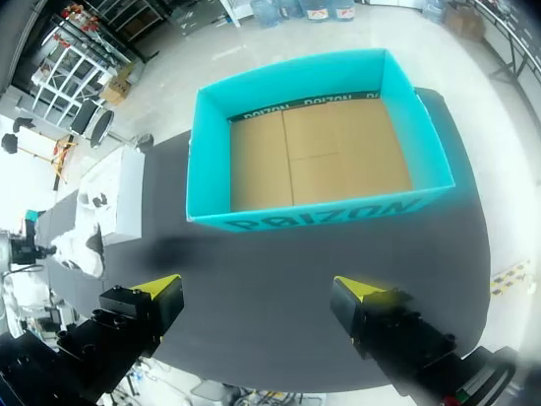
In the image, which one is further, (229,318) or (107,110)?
(107,110)

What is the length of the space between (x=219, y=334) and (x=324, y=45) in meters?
2.110

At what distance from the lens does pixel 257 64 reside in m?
1.604

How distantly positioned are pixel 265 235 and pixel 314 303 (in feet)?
0.565

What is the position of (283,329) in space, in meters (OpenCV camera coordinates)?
(0.030, 0.259, 0.371)

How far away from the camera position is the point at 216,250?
45.3 centimetres

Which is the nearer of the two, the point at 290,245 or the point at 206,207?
the point at 206,207

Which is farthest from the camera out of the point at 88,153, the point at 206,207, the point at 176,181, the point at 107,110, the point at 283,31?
the point at 88,153

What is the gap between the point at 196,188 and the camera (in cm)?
33.9

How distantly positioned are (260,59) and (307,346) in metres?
2.068

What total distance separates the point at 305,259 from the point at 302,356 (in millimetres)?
214

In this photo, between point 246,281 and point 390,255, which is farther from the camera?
point 246,281

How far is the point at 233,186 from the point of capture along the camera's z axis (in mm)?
464

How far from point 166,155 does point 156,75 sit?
8.500 ft

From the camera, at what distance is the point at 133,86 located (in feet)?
7.727

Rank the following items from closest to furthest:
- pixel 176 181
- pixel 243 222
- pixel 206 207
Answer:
pixel 243 222, pixel 206 207, pixel 176 181

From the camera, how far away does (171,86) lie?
195.2 centimetres

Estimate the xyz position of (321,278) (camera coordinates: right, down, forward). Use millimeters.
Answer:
(99, 144, 375)

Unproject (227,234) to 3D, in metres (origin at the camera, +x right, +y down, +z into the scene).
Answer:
(-0.095, 0.069, 0.453)

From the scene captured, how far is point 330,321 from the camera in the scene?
1.142 ft

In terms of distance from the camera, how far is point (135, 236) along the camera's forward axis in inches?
20.98

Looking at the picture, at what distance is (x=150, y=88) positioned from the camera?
2.130 metres

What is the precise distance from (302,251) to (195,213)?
21.4 centimetres
